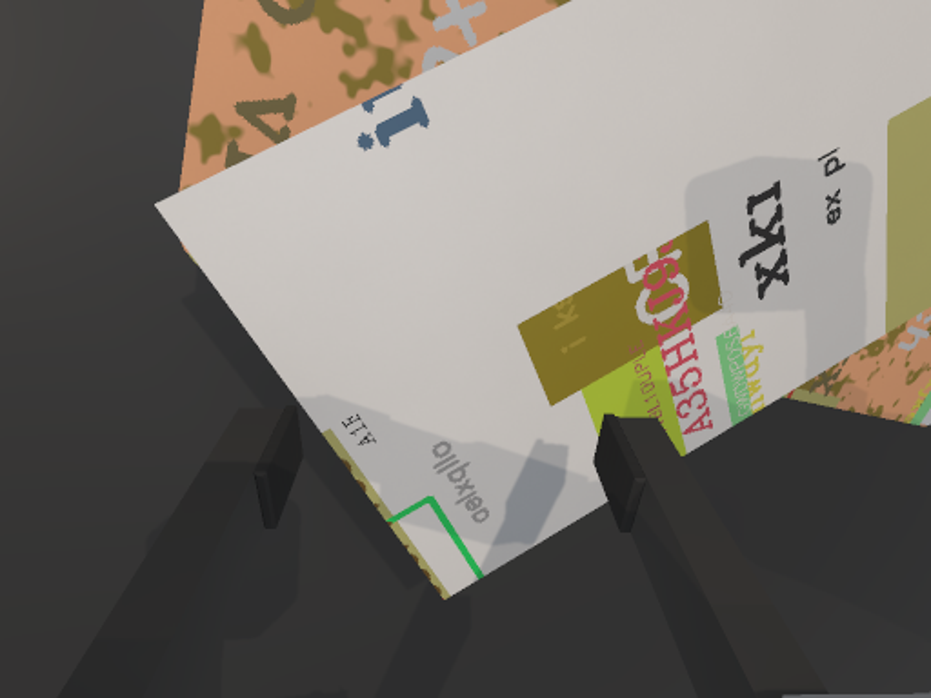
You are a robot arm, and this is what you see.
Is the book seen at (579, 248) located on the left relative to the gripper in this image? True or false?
False.
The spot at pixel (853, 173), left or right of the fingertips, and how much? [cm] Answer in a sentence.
The lateral move that lines the hand up with the spot at pixel (853, 173) is 10.1 centimeters right.
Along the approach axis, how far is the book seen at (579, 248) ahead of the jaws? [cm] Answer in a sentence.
To be level with the book seen at (579, 248), the gripper must still advance 2.4 centimeters.
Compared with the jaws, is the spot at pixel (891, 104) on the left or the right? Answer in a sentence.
In this image, the spot at pixel (891, 104) sits on the gripper's right.
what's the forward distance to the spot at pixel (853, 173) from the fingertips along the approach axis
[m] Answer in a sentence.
The gripper's remaining advance to be level with the spot at pixel (853, 173) is 0.046 meters.
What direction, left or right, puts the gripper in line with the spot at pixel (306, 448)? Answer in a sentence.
To grasp the spot at pixel (306, 448), the jaws have to slide left.
